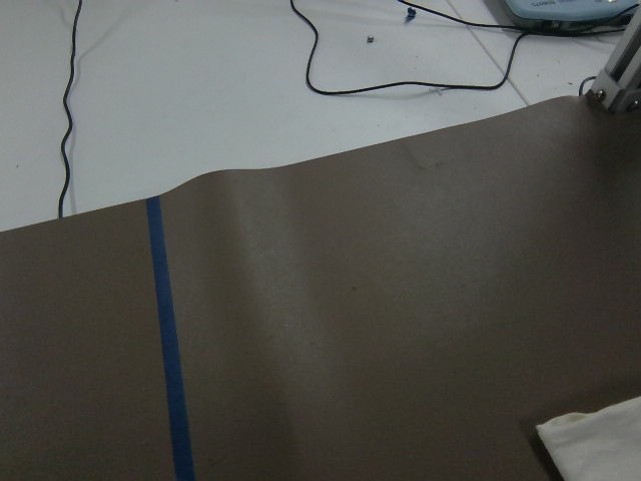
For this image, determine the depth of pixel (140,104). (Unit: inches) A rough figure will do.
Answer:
22
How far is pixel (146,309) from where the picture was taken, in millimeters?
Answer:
297
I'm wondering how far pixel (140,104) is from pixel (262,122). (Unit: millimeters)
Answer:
151
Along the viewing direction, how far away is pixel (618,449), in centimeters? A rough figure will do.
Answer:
25
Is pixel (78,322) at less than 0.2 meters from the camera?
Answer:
No
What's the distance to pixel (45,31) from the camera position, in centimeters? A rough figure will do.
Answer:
64
